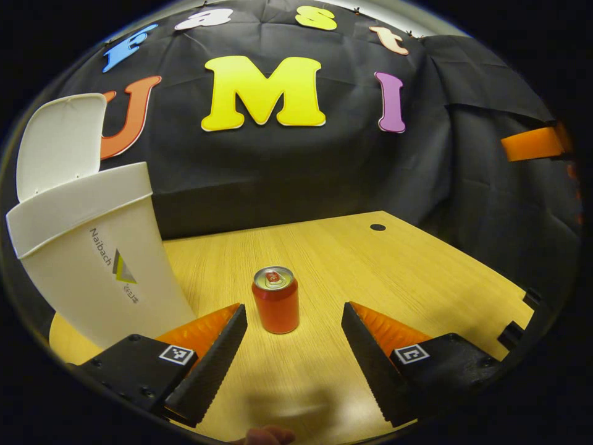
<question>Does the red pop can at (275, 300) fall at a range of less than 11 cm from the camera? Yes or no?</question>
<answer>no</answer>
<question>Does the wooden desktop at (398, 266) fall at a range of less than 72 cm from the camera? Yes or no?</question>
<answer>yes</answer>
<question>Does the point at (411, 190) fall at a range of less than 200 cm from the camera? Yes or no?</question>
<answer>yes</answer>
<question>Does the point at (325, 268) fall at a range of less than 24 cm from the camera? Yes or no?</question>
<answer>no</answer>
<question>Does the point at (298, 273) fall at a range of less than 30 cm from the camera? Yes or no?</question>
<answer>no</answer>
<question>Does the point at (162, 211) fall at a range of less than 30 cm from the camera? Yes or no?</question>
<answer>no</answer>
